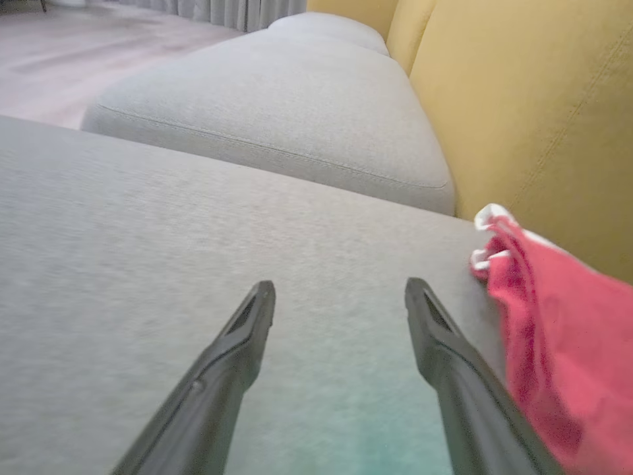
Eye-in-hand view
> If you measured from the camera, would pixel (101,40) or the grey cushion at (111,264) be closer?
the grey cushion at (111,264)
> Estimate depth: pixel (251,337). In centimeters, please. Roughly is fine.
9 cm
> Estimate the camera's range to pixel (29,133). In centimeters, please. Roughly is fine.
27 cm
> Depth reading at pixel (111,189)? In centimeters, please. Roughly is fine.
22 cm
> If I'm looking through this camera, how far away is pixel (597,458)? In centimeters, please. Roughly is fine.
10 cm
> Estimate depth: pixel (362,79). In centimeters, please. Roughly is fine.
76 cm
